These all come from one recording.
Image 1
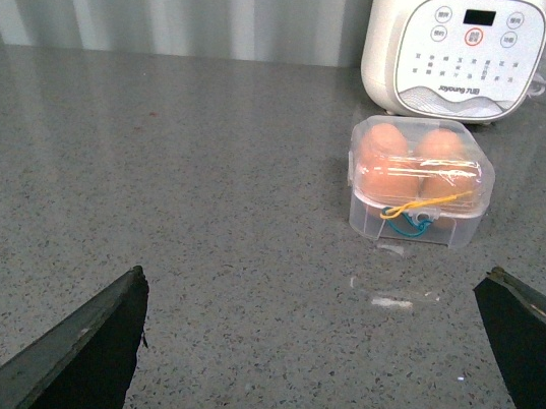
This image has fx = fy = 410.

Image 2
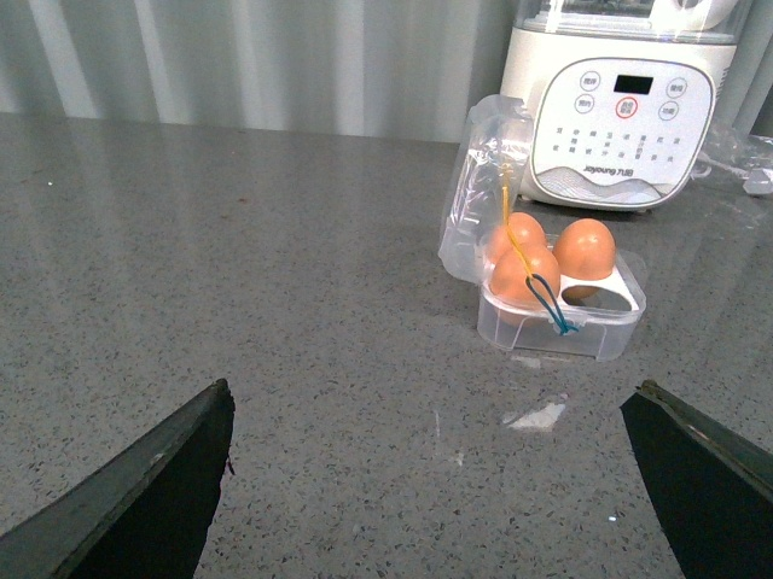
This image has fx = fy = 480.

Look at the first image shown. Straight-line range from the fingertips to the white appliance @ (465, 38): 43.7 centimeters.
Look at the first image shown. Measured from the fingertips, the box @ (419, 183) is 21.2 centimeters away.
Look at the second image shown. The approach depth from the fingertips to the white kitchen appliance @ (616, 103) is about 38.8 centimeters.
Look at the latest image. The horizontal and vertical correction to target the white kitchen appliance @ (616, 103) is 20.2 centimeters right and 0.5 centimeters up.
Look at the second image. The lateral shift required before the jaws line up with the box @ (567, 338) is 10.4 centimeters right.
